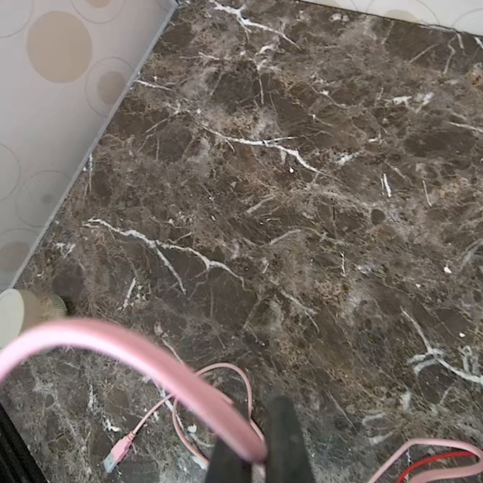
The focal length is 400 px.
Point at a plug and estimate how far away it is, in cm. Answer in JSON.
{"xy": [122, 444], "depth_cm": 48.5}
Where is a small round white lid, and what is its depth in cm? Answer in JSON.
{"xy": [6, 312], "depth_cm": 54.6}
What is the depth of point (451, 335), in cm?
37.8
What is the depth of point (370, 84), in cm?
49.6
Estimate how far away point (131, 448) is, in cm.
48.5
